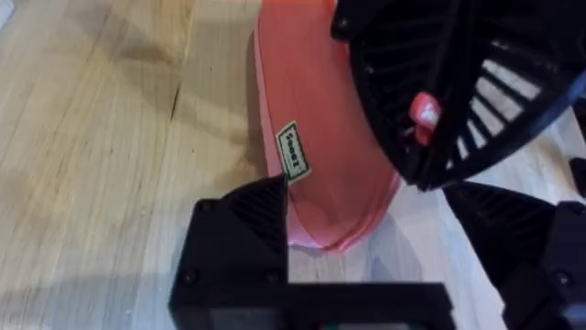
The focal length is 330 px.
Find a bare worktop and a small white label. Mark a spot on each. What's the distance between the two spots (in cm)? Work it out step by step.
Bare worktop: pixel (101, 157), depth ≈ 22.5 cm
Small white label: pixel (293, 150), depth ≈ 21.0 cm
Gap across the image ≈ 13.0 cm
Depth gap = 22.5 − 21.0 = 1.5 cm
Distance = √(gap across the image² + depth gap²) = √(13.0² + 1.5²) = 13.1 cm
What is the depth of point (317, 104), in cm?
20.9
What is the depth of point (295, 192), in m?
0.209
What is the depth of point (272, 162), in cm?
22.1
